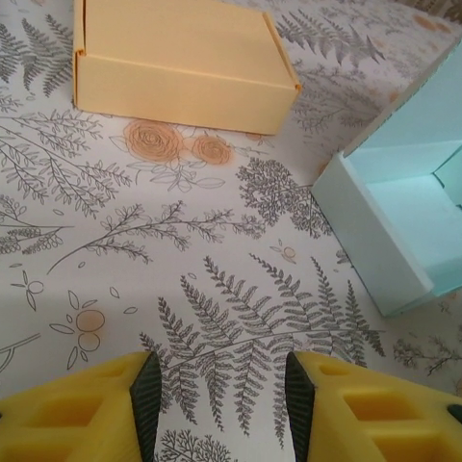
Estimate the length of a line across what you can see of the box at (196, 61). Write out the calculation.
True size ≈ 14.9 cm
Endpoints: (74, 48), (294, 73)
Size in the image = sqrt((294 - 74)^2 + (73 - 48)^2) = 221 px
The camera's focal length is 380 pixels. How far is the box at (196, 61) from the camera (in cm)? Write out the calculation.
Distance from the camera = focal length * true size / size in the image = 380 * 14.9 / 221 = 25.6 cm
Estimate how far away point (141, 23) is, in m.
0.246
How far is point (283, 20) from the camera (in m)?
0.410
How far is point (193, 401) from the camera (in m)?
0.173
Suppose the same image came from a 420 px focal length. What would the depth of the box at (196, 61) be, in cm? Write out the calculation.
Distance from the camera = focal length * true size / size in the image = 420 * 14.9 / 221 = 28.3 cm
